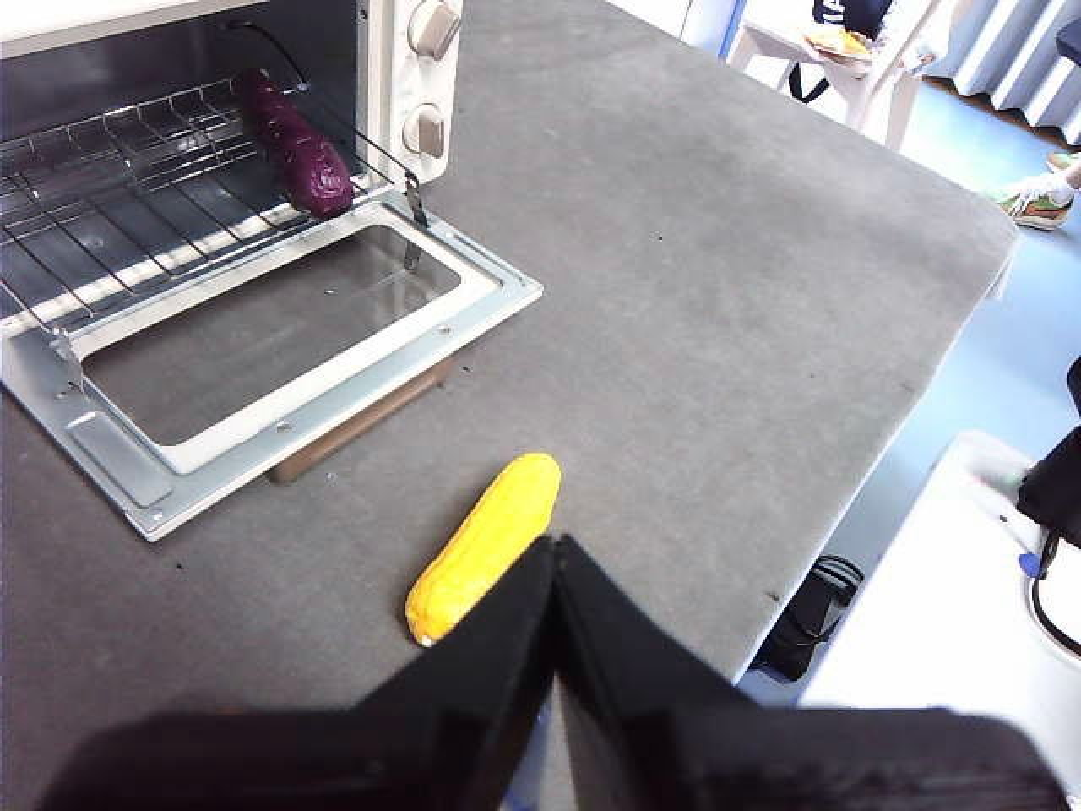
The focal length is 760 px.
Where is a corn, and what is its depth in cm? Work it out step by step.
Location: (504, 522)
Edges: (411, 631), (556, 462)
Size in pixels = √((556 - 411)² + (631 - 462)²) = 223 px
Actual size ≈ 12.6 cm
Distance = focal length × actual size / size in pixels = 760 × 12.6 / 223 = 42.9 cm
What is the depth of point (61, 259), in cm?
49.6
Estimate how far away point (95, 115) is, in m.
0.569
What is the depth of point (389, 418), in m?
0.489
